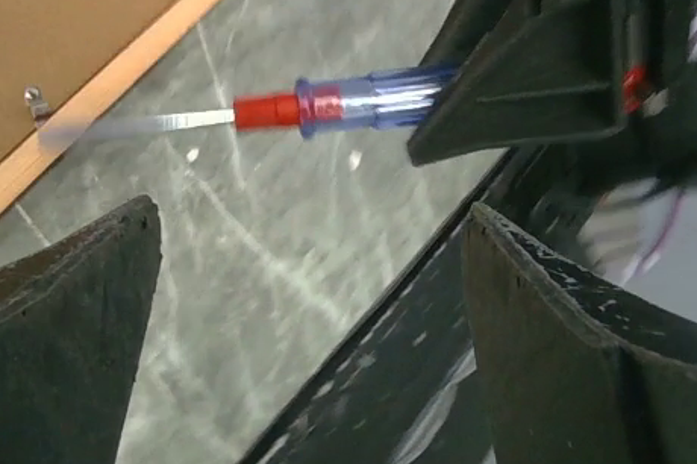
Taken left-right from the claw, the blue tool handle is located 2 cm to the right.
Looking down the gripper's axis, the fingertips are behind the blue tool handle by 9 cm.
